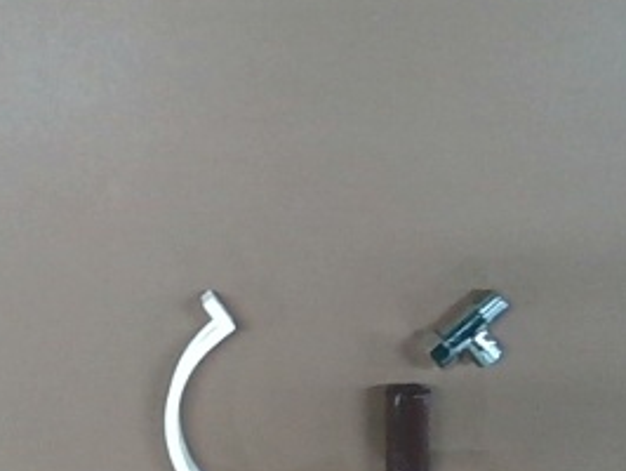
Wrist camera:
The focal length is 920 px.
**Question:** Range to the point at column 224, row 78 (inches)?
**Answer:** 23.2

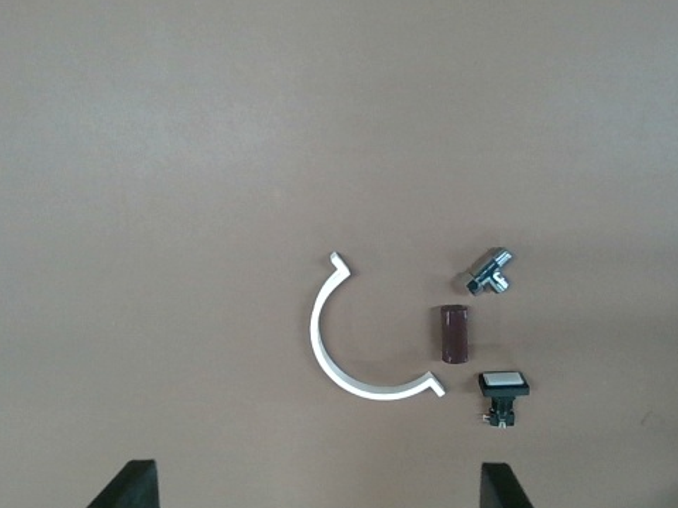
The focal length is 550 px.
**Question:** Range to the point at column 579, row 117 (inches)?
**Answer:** 22.8

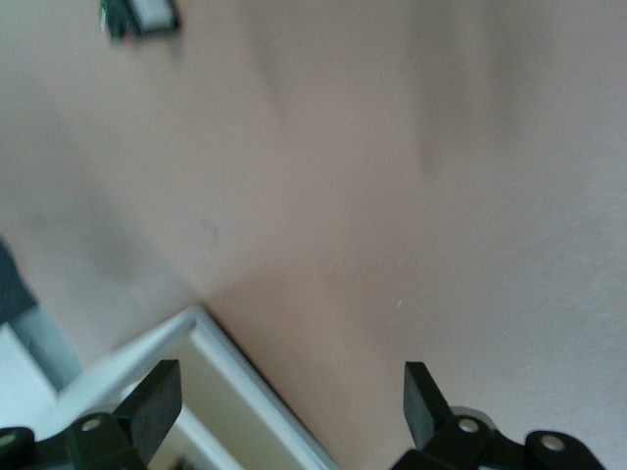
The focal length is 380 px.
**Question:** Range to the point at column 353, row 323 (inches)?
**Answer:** 12.6

